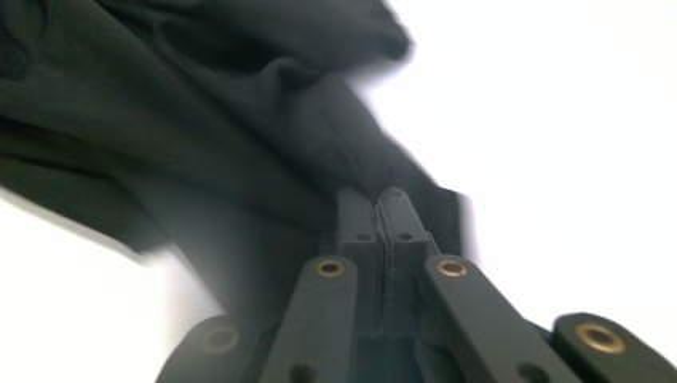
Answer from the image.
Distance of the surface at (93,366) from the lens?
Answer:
Around 12.0 cm.
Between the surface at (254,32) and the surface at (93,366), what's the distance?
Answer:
Around 15.6 cm.
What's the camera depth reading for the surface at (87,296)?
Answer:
Around 13.4 cm.
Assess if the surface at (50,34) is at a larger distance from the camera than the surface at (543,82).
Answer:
No.
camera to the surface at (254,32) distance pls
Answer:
Around 17.2 cm.
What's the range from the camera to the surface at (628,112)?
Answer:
Around 19.3 cm.
